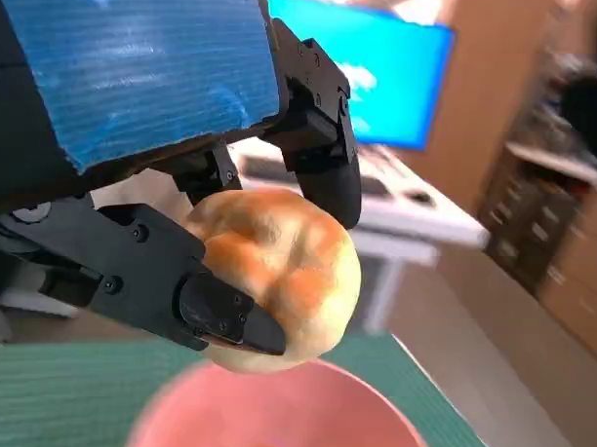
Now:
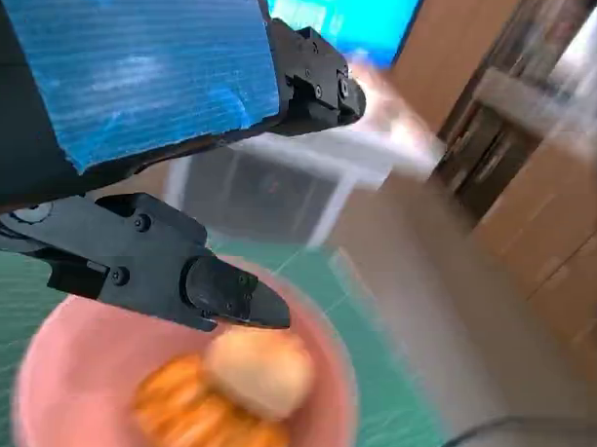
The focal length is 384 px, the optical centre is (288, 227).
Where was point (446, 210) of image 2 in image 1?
[502, 285]
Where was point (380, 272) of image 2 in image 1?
[443, 358]
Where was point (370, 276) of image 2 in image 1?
[432, 363]
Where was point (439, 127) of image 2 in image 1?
[476, 201]
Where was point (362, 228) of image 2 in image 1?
[415, 312]
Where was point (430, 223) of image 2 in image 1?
[487, 300]
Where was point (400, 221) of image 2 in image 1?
[454, 301]
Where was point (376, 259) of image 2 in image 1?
[436, 344]
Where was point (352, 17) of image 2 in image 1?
[374, 118]
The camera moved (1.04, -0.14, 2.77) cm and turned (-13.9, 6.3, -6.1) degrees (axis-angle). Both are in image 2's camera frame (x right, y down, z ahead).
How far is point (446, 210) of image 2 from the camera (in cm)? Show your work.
Match in image 1: (502, 285)
Lens distortion: small
Without the rotation = (502, 285) rotated by (13.9, -6.3, 6.1) degrees = (445, 210)
Disparity in x = 445 - 446 = -1 px, too small to triangulate
Depth by eye: about 267.1 cm
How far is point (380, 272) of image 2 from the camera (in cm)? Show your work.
Match in image 1: (443, 358)
Lens distortion: small
Without the rotation = (443, 358) rotated by (13.9, -6.3, 6.1) degrees = (380, 270)
Disparity in y = 270 - 272 = -2 px, too small to triangulate
Depth by eye: about 179.3 cm
